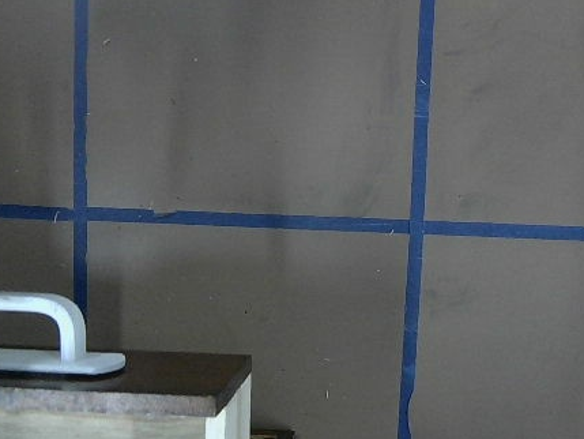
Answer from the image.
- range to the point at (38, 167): 18 in.
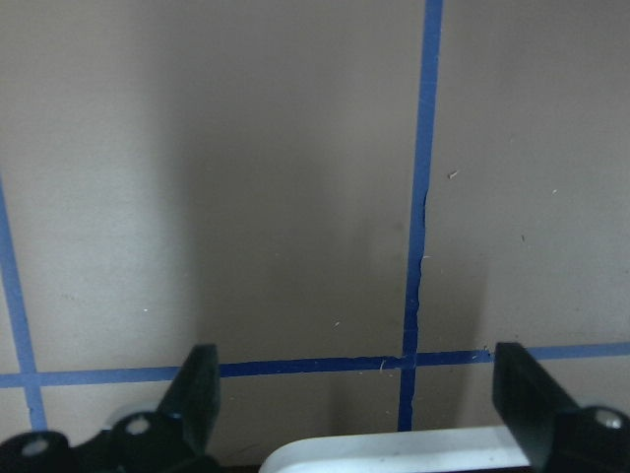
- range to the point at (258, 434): 12 in.
